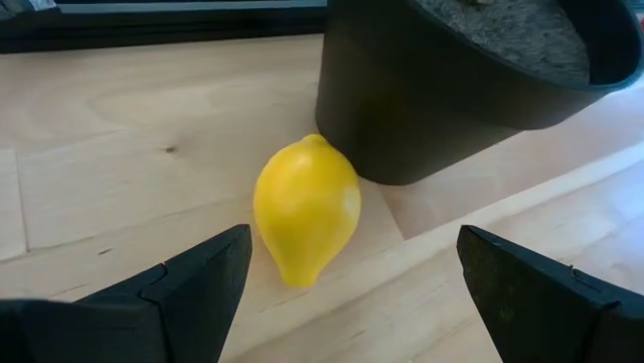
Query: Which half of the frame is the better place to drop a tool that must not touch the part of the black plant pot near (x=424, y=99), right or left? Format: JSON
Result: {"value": "left"}
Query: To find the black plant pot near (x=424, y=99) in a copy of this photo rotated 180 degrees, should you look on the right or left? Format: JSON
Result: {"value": "left"}
